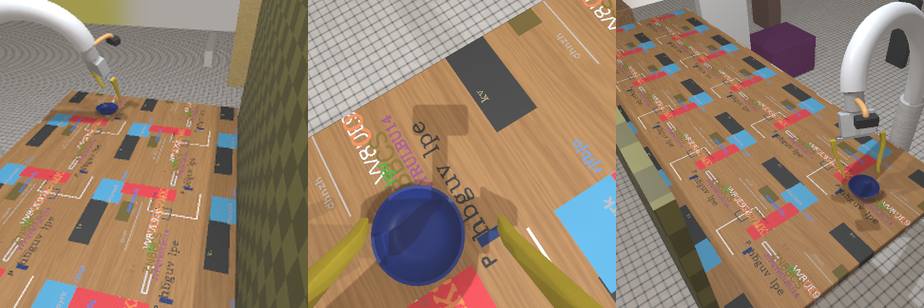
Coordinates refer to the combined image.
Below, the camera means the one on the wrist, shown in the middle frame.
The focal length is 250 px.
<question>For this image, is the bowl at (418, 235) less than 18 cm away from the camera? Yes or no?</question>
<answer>No.</answer>
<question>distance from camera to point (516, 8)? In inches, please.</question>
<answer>Roughly 48.9 in.</answer>
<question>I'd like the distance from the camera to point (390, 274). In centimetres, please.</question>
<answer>Somewhere near 23.0 cm.</answer>
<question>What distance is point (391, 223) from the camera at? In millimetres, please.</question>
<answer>The depth is 251 mm.</answer>
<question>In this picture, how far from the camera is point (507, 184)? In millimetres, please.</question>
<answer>Looks like 265 mm.</answer>
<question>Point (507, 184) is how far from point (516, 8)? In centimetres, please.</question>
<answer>My estimate is 125.6 cm.</answer>
